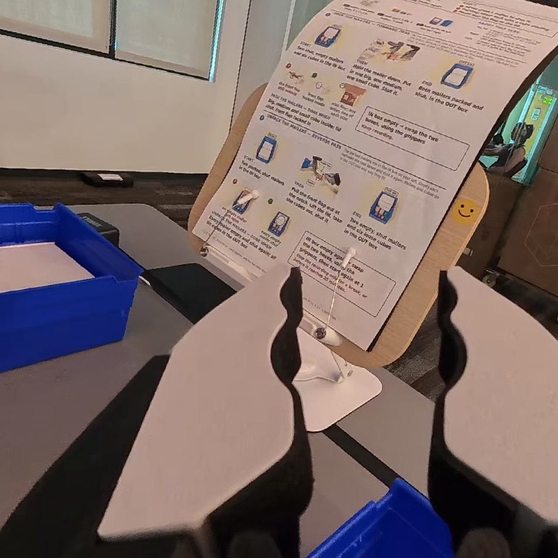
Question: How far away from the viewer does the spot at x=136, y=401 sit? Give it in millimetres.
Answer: 89

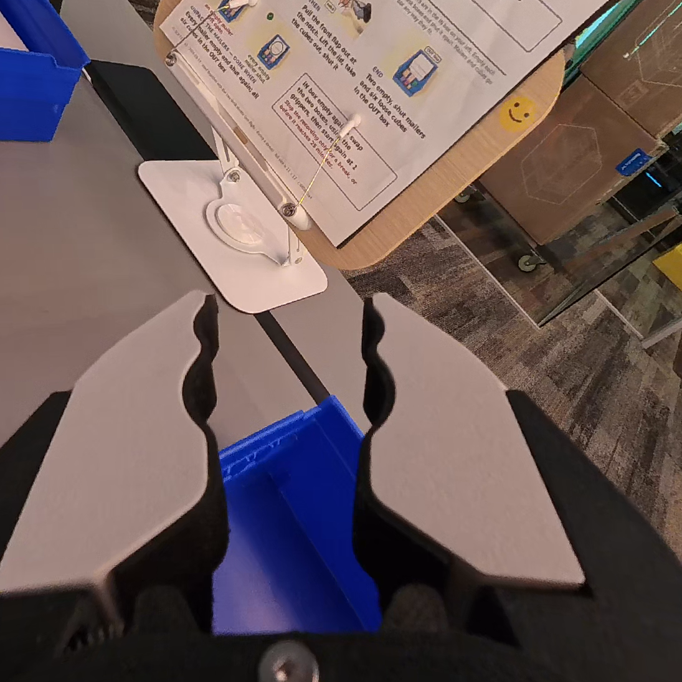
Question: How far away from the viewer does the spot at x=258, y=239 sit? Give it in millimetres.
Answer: 580

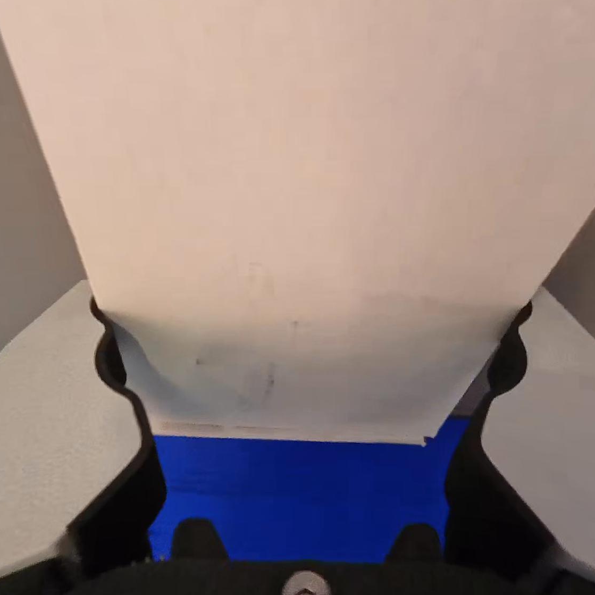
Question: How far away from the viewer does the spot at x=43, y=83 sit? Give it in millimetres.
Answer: 68

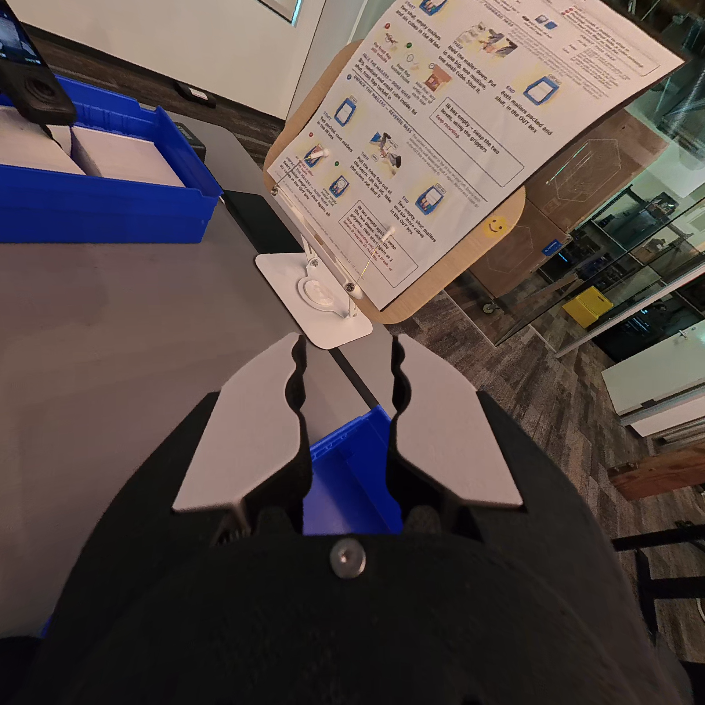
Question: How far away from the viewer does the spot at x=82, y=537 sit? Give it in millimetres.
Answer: 238

